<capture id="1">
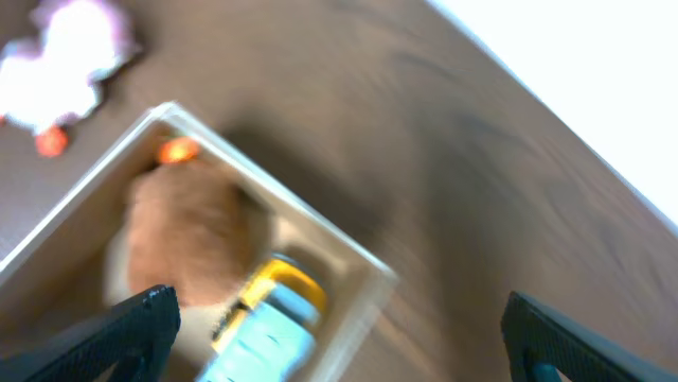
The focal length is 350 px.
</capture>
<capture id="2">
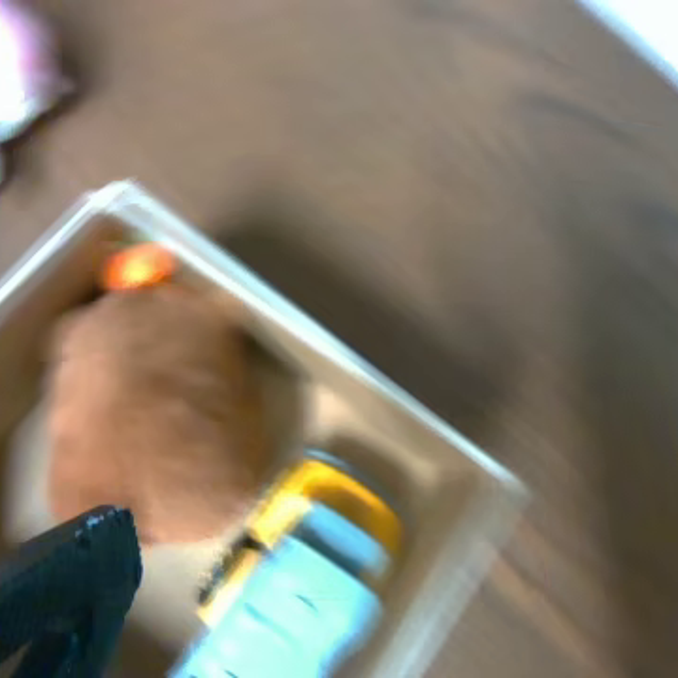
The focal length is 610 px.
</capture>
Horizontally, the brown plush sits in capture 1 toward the left.
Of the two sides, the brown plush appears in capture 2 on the left.
